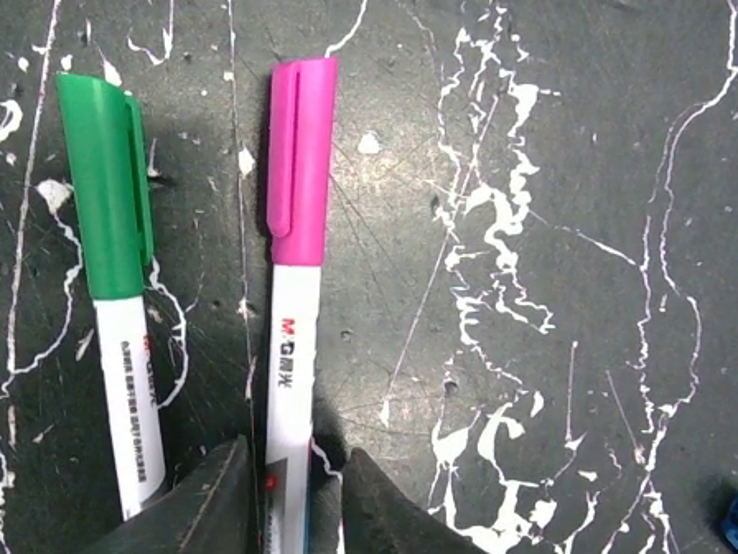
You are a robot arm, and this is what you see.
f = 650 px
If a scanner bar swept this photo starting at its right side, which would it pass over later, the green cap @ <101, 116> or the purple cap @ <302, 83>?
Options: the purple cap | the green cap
the green cap

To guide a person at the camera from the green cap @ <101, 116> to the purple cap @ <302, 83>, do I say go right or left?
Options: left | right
right

